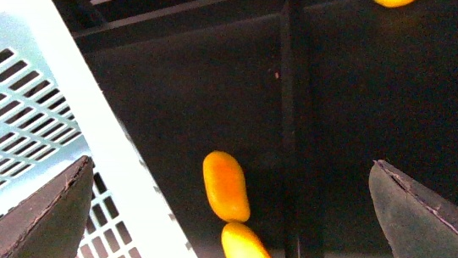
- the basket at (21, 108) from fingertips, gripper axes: left by 160 mm, down by 79 mm and forward by 159 mm
